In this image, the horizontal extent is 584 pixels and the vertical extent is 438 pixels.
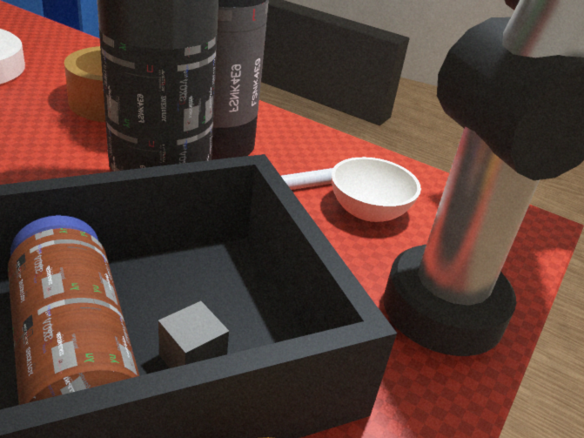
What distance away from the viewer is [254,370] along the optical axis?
29.7 cm

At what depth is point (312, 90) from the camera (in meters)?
2.558

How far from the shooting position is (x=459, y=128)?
2.536 m

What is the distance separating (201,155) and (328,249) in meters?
0.160

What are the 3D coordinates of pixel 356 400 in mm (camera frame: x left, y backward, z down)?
(-38, -355, 108)

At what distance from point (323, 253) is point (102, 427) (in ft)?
0.551

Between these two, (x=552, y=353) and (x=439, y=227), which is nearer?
(x=439, y=227)

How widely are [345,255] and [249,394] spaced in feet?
0.701

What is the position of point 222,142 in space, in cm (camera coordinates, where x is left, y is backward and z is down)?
(6.9, -58.4, -7.6)

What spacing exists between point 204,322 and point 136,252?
117mm

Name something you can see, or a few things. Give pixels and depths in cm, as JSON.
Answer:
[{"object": "jar", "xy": [64, 312], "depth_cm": 32.4}, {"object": "bowl", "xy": [374, 188], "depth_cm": 57.8}, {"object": "cube", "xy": [191, 336], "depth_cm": 36.3}]

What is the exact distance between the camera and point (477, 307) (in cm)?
41.5

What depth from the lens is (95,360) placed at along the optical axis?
302mm

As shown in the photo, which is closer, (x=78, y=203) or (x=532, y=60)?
(x=532, y=60)

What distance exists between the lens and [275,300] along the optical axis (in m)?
0.443

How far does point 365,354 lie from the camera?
0.330 m

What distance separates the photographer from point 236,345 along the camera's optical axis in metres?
0.403

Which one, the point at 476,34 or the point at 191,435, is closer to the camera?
the point at 191,435
